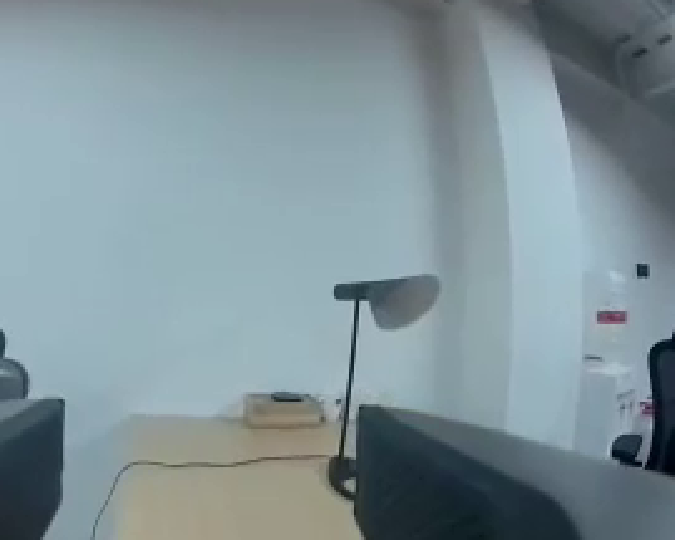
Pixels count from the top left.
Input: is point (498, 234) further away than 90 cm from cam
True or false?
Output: true
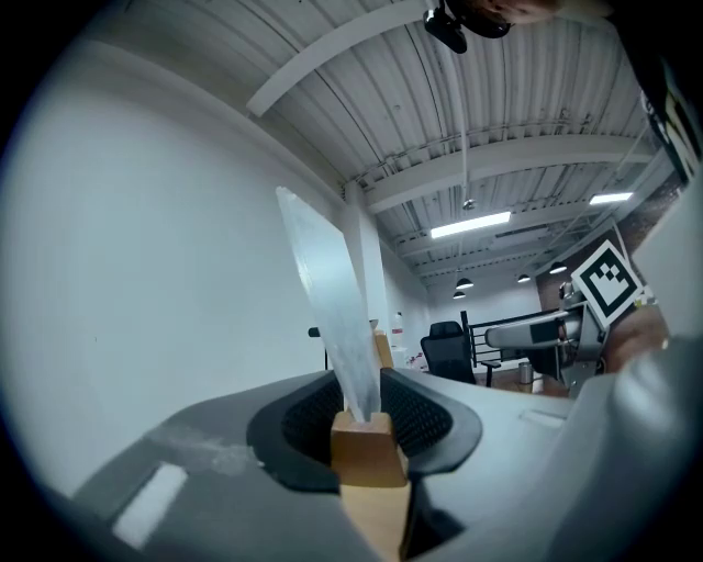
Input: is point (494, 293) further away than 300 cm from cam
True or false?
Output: true
